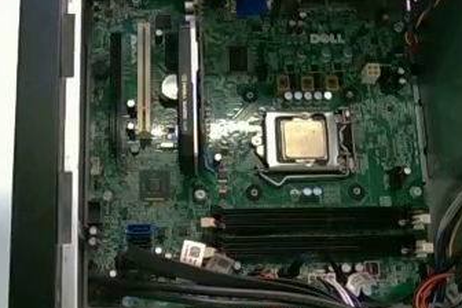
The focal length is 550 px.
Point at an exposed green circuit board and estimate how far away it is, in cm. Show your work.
Pixel: (257, 61)
Endpoints: (90, 131), (416, 125)
Size in pixels = √((416 − 90)² + (131 − 125)²) = 326 px
True size ≈ 24.3 cm
Distance = focal length × true size / size in pixels = 550 × 24.3 / 326 = 41.0 cm
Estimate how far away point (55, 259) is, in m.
0.225
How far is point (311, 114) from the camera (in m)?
0.400
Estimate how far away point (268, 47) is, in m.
0.413
